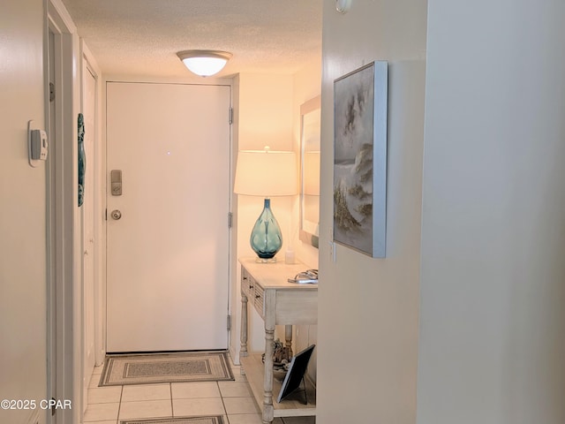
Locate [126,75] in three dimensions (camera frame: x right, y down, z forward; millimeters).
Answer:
(-1138, -996, 4879)

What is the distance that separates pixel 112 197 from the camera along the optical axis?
16.2 ft

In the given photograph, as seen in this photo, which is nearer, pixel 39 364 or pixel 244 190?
pixel 39 364

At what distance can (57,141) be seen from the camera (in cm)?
302

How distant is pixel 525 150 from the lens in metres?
1.62

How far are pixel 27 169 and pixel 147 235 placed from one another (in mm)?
2962

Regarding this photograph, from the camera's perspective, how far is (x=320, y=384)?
253 cm

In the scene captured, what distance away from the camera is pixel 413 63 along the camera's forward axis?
1.64m

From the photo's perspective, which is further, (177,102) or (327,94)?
(177,102)

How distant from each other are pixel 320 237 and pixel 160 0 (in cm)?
119

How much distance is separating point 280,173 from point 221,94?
41.7 inches

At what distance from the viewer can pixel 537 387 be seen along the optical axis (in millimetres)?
1675

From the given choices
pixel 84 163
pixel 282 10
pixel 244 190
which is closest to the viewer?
pixel 282 10

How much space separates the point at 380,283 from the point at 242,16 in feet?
5.38

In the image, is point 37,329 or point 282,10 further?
point 282,10

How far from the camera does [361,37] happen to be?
202 cm

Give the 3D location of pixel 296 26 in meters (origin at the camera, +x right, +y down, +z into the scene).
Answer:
(0.06, -0.88, 3.16)

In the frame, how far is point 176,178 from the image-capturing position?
5.01 metres

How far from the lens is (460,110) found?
1575 mm

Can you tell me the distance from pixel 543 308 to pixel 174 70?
348cm

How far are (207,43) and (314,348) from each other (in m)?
1.87

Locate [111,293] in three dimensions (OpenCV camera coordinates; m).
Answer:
(-1.28, 0.61, 4.99)

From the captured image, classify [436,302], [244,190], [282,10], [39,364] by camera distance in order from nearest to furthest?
[436,302]
[39,364]
[282,10]
[244,190]
